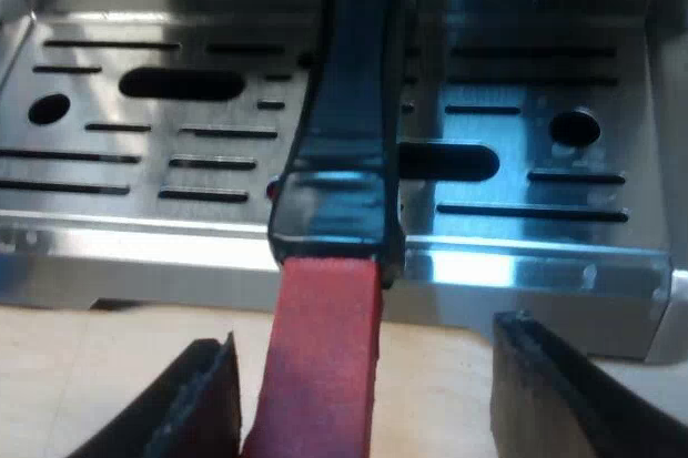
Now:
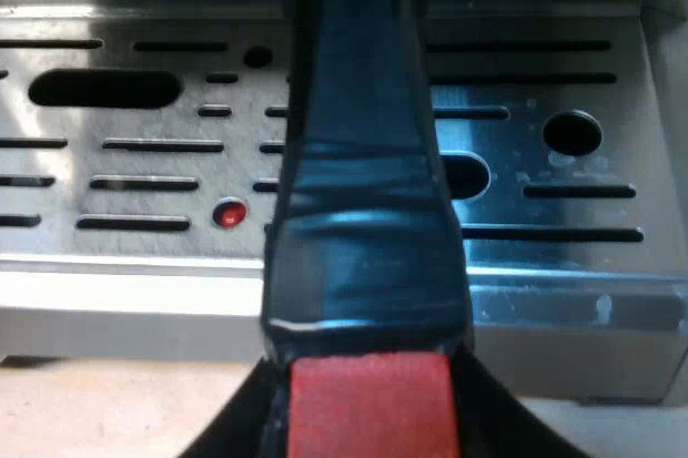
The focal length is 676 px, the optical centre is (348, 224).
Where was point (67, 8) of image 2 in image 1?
[150, 15]
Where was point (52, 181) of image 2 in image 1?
[139, 159]
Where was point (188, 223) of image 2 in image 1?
[246, 196]
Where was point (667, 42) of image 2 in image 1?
[667, 50]
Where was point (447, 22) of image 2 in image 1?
[473, 30]
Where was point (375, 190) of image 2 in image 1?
moved
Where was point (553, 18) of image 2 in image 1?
[566, 27]
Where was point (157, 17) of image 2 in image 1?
[225, 23]
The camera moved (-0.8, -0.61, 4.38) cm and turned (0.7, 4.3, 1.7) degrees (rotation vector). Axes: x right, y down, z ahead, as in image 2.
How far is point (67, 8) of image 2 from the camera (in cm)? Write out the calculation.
Same point in image 1: (150, 15)
Lens distortion: small
With the camera's turn undone = (150, 15) rotated by (-0.7, -4.3, -1.7) degrees = (88, 26)
Shift in x = 88 - 67 = 21 px
Pixels from centre = 88 - 348 = -260 px
Depth = (focal length * move right - pixels from centre * move ahead) / shift = (676 * (-0.8) - (-260) * 4.38) / 21 = (-540.8 - (-1138.8)) / 21 = 598 / 21 = 28.5 cm
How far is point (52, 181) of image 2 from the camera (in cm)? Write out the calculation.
Same point in image 1: (139, 159)
Lens distortion: small
With the camera's turn undone = (139, 159) rotated by (-0.7, -4.3, -1.7) degrees = (80, 173)
Shift in x = 80 - 52 = 28 px
Pixels from centre = 80 - 348 = -268 px
Depth = (focal length * move right - pixels from centre * move ahead) / shift = (676 * (-0.8) - (-268) * 4.38) / 28 = (-540.8 - (-1173.84)) / 28 = 633.04 / 28 = 22.6 cm
